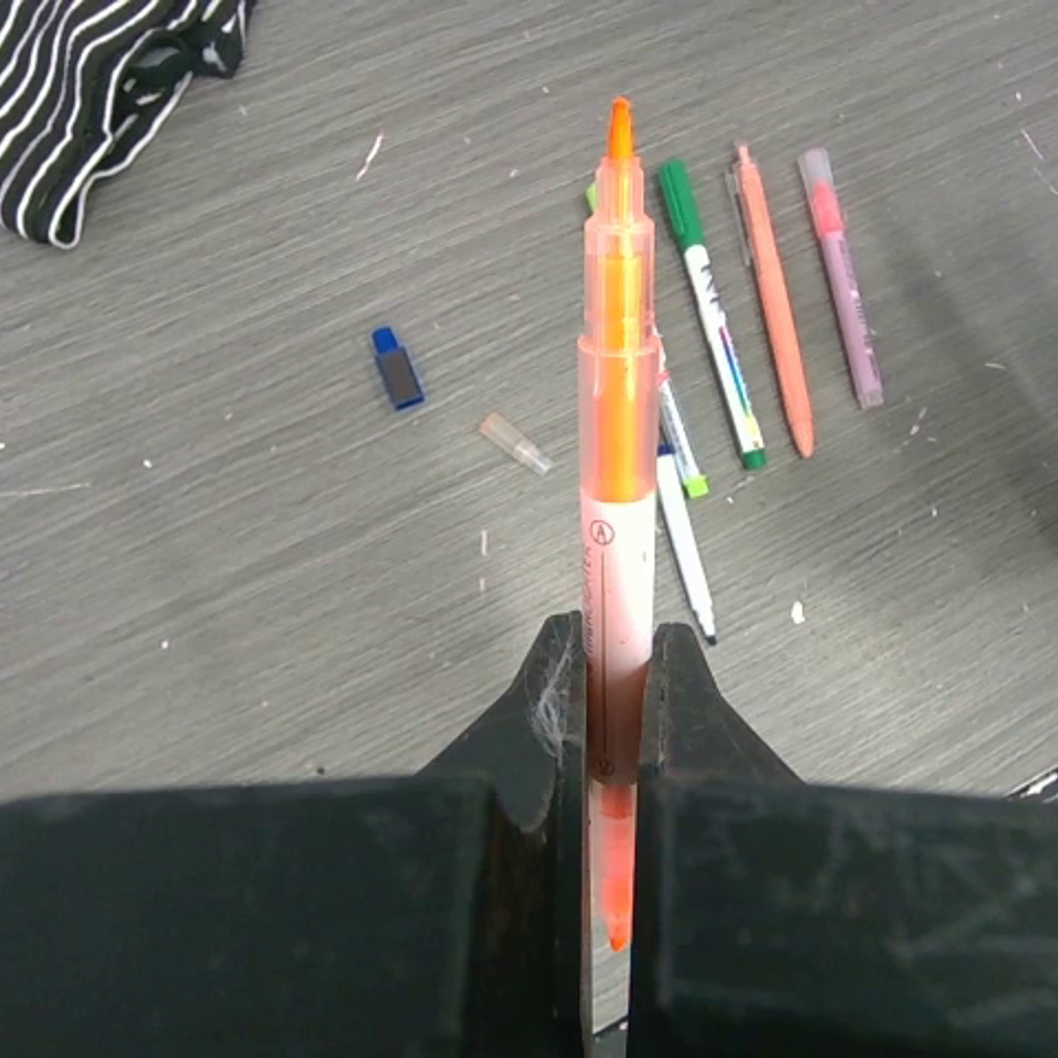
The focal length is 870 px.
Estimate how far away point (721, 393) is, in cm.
38.0
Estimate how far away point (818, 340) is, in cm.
38.9
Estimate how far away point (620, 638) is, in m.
0.117
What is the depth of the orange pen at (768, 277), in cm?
39.2
